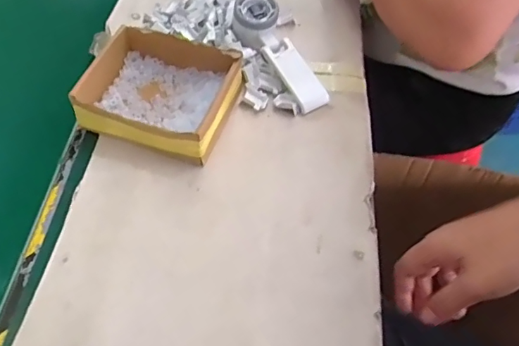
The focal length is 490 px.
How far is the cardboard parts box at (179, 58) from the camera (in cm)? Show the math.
Opposite edges: (86, 69), (230, 112)
Physical span ≈ 17.7 cm
Span in the image = √((230 - 86)² + (112 - 69)²) = 150 px
Depth = focal length × physical span / span in the image = 490 × 17.7 / 150 = 57.8 cm
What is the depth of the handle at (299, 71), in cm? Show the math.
Opposite edges: (275, 42), (319, 108)
Physical span ≈ 9.8 cm
Span in the image = √((319 - 275)² + (108 - 42)²) = 79 px
Depth = focal length × physical span / span in the image = 490 × 9.8 / 79 = 60.8 cm
